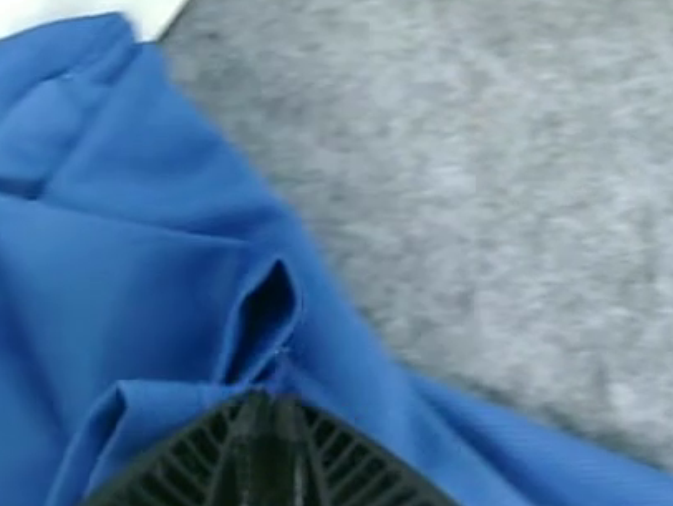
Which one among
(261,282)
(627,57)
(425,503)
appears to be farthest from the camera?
(627,57)

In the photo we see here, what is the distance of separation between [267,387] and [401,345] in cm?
3.6

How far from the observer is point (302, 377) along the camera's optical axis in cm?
13.5

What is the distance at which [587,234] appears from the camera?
15.6 centimetres

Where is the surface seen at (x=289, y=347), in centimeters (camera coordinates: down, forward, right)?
(1.7, 13.6, -0.9)

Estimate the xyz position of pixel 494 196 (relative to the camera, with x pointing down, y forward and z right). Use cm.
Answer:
(-1.2, 16.0, 3.4)

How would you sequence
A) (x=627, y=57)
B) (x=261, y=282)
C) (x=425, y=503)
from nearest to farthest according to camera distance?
(x=425, y=503) < (x=261, y=282) < (x=627, y=57)

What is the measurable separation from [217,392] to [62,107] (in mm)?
66

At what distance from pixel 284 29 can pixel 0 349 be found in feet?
0.299

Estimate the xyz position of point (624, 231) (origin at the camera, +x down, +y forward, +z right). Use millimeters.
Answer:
(-4, 155, 59)

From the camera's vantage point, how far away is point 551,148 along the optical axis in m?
0.160

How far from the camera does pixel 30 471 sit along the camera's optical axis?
134 millimetres

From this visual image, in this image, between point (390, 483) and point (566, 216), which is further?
point (566, 216)

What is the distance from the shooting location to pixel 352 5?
6.75 inches

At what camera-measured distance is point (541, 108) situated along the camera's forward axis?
0.162 metres

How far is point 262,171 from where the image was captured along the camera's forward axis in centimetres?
16.8

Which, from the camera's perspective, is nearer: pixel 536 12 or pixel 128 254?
pixel 128 254

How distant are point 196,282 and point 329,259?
34mm

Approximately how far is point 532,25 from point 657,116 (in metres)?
0.033

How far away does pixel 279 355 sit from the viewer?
0.134 meters

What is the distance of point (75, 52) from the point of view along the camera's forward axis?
0.156 metres

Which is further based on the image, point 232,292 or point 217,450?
point 232,292

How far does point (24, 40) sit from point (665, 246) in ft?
0.448
